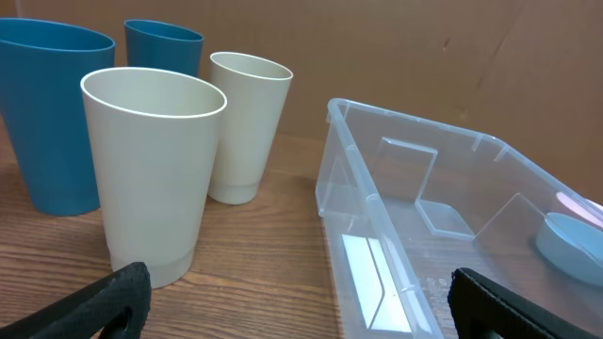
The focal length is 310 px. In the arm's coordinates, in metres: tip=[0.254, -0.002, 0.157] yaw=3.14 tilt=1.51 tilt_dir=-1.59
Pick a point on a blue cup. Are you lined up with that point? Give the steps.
Blue cup: at (53, 52)
Where the gripper would land if lowered straight down: below the image
Error right in the image ≈ -0.186 m
Error up in the image ≈ 0.169 m
Image right, in the arm's axes = (cos(yaw), sin(yaw)) = (cos(3.14), sin(3.14)) = (-1.000, 0.002)
Image up, in the arm's axes = (-sin(yaw), cos(yaw)) = (-0.002, -1.000)
Move = error right × image right + error up × image up = -0.186 × (-1.000, 0.002) + 0.169 × (-0.002, -1.000) = (0.186, -0.169) m
New position = tip + move = (0.254, -0.002) + (0.186, -0.169) = (0.440, -0.171) m
Length of the move = √(0.186² + (-0.169)²) = 0.251 m
Lined up (within 0.02 m)? 0.251 ≥ 0.02, so no
